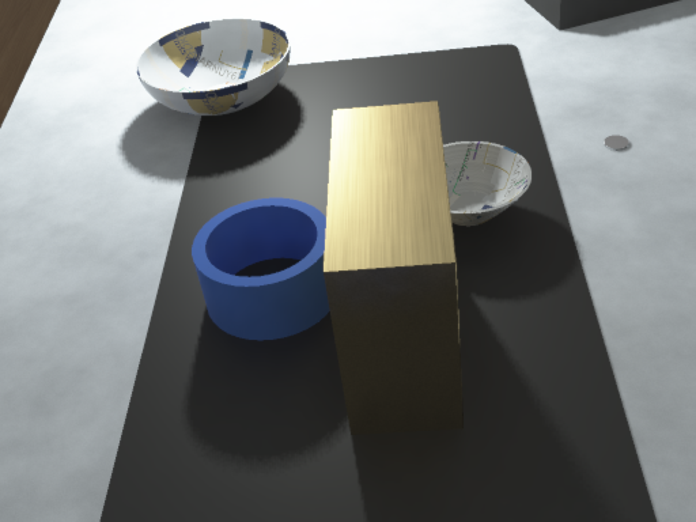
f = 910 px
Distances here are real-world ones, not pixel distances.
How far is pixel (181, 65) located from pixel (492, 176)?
about 14 in

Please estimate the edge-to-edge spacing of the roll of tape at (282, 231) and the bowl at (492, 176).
about 3 in

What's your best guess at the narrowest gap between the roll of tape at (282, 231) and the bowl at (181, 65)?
about 7 in

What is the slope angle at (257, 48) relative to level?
about 50°

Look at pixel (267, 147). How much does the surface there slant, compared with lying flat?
about 0°

